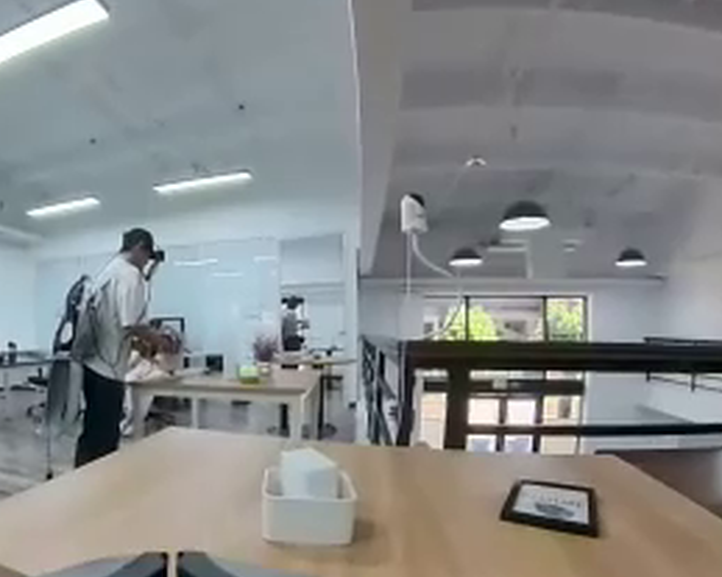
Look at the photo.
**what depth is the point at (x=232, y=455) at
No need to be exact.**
Approximately 0.86 m

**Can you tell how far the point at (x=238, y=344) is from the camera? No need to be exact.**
Approximately 5.39 m

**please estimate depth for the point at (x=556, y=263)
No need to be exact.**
Approximately 6.14 m

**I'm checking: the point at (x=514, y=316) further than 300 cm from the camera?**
Yes

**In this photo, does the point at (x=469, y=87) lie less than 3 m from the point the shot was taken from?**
No

